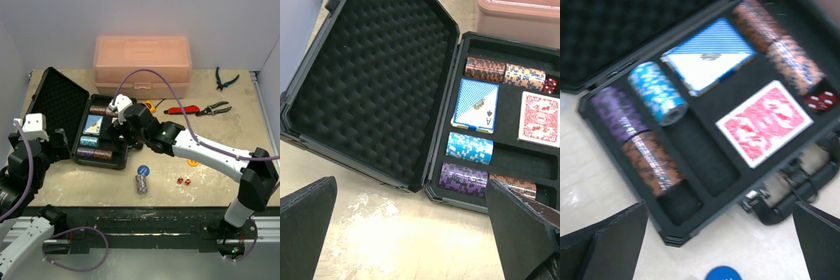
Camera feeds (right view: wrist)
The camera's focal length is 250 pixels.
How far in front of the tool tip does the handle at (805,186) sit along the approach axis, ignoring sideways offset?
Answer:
4.4 in
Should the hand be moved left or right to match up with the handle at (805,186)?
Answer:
right
